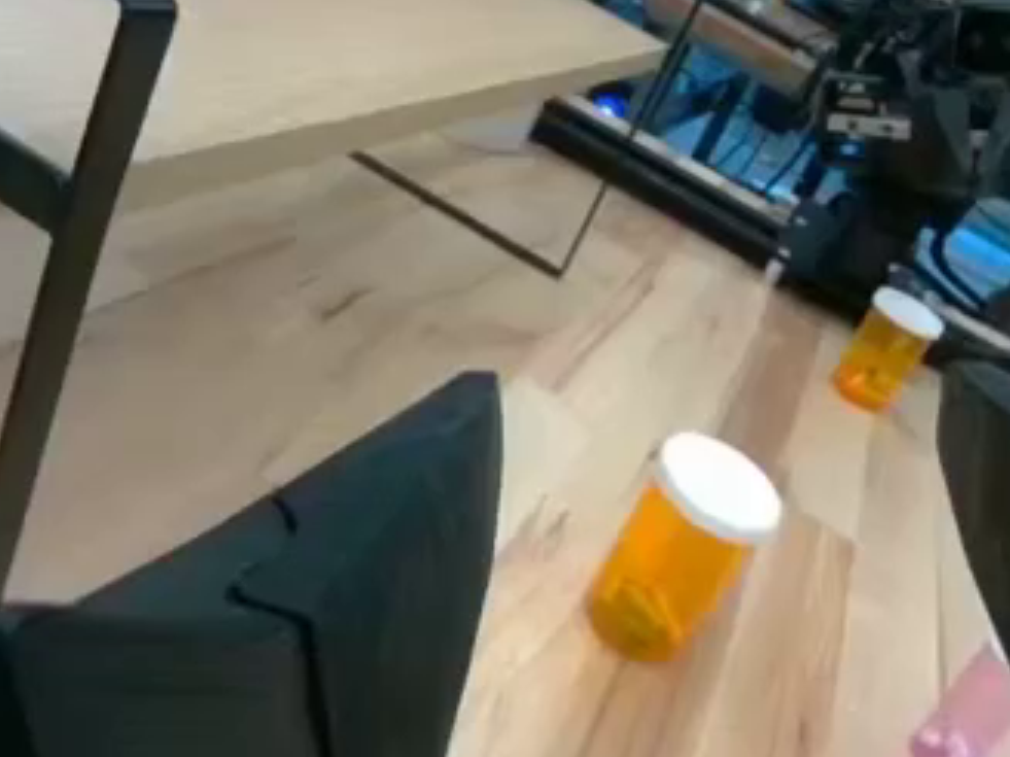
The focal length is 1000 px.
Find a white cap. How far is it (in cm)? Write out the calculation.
Pixel: (718, 486)
Edge pixels: (659, 449), (775, 526)
Size in pixels = √((775 - 659)² + (526 - 449)²) = 139 px
Actual size ≈ 4.5 cm
Distance from the camera = focal length × actual size / size in pixels = 1000 × 4.5 / 139 = 32.4 cm
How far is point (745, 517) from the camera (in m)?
0.319
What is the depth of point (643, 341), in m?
0.557
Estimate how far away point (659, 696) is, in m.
0.327
